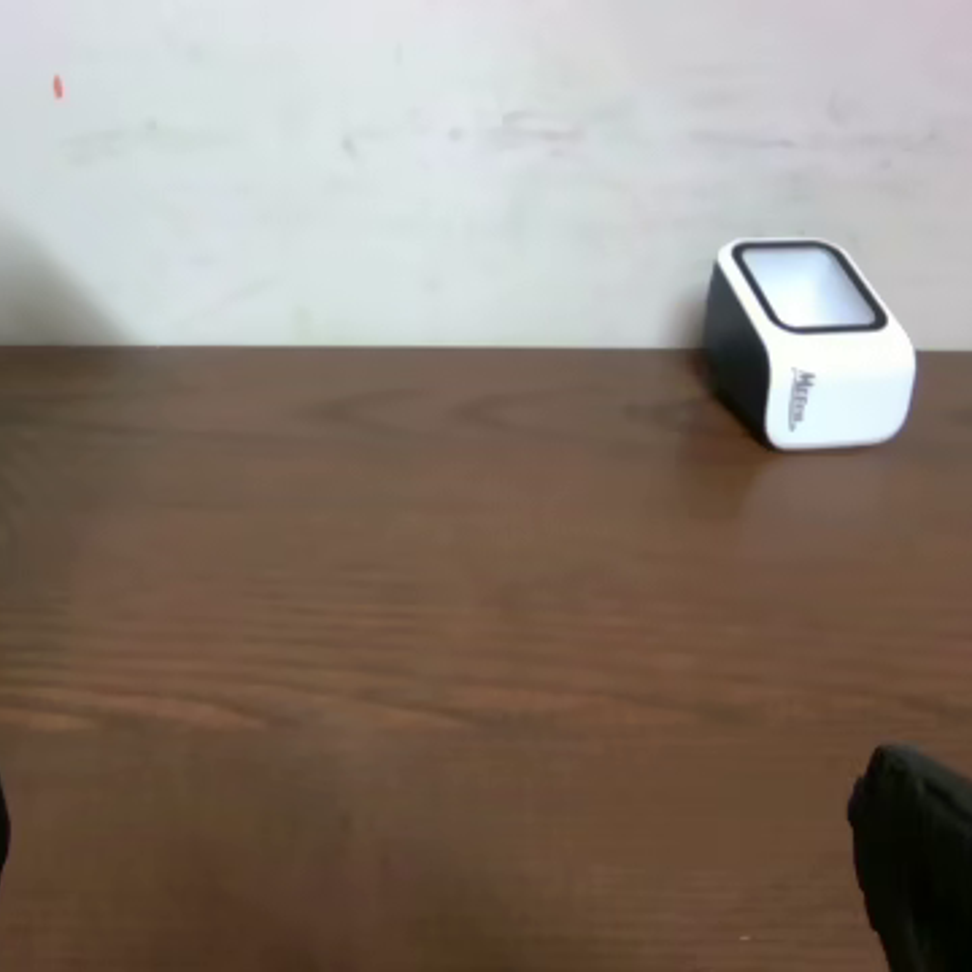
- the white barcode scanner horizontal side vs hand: right
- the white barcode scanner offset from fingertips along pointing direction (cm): 38.9
